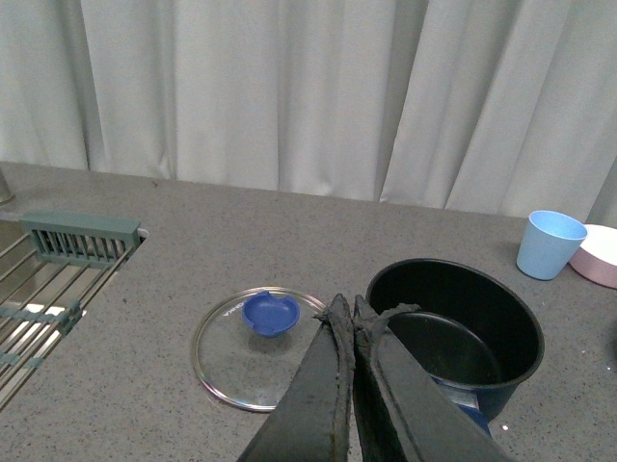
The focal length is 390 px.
[INFO] camera-to-pixel 87,371 distance: 39.0 cm
[INFO] distance pixel 170,188 to pixel 519,38: 62.3 cm
[INFO] pixel 489,80 camera range: 59.9 cm
